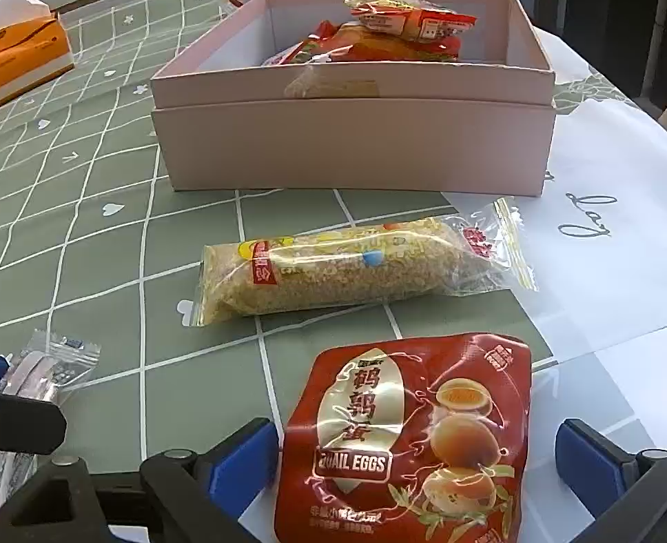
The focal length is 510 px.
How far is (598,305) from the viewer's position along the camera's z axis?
0.181m

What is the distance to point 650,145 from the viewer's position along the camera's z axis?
26.4cm

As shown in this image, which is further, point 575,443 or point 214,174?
point 214,174

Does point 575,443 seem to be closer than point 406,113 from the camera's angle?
Yes

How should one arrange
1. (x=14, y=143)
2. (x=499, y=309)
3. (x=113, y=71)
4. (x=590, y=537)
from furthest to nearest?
(x=113, y=71) > (x=14, y=143) > (x=499, y=309) > (x=590, y=537)

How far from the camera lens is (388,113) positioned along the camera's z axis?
0.739 ft

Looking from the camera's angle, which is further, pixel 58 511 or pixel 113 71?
pixel 113 71

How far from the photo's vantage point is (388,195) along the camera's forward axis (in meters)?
0.248

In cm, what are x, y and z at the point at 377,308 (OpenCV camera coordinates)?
(1.7, 1.4, 19.4)

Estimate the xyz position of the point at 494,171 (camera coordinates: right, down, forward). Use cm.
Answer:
(7.5, -4.8, 23.4)

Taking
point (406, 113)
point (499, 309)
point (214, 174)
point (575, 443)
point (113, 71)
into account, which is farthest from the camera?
point (113, 71)

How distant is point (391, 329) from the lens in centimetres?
18.5

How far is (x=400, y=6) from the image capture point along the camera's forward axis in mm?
272

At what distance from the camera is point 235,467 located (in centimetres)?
10.7

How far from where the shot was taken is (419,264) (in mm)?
185

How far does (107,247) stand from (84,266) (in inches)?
0.64

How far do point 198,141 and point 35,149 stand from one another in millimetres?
216

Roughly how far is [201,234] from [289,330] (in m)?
0.080

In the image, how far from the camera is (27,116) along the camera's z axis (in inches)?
17.16

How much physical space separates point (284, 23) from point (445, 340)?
1.064ft

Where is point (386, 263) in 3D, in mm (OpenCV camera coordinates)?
(19, -3, 185)

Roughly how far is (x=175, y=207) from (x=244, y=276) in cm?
9.8

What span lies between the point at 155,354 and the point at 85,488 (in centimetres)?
11.9
